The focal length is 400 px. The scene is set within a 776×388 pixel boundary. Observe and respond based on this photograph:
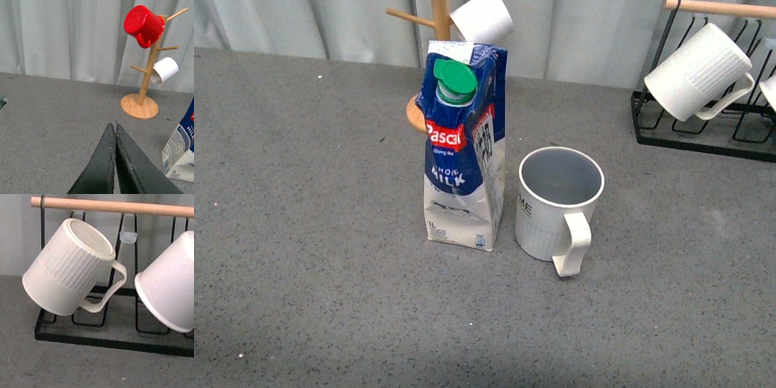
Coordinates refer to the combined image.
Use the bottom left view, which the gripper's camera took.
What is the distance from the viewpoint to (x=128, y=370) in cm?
50.3

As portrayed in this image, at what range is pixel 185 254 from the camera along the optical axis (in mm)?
450

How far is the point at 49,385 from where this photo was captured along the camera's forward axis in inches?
18.59

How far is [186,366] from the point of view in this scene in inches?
20.29

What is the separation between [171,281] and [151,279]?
0.028m

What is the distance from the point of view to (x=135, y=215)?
0.522 m

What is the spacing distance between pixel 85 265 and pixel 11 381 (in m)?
0.163

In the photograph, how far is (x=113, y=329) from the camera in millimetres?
564

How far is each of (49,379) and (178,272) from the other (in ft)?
0.639

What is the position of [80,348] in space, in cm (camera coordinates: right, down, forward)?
(-2.2, 7.5, 53.1)

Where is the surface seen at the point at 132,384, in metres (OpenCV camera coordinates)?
(0.041, 0.110, 0.483)

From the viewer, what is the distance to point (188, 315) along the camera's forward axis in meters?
0.468

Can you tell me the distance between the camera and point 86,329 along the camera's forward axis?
22.02 inches
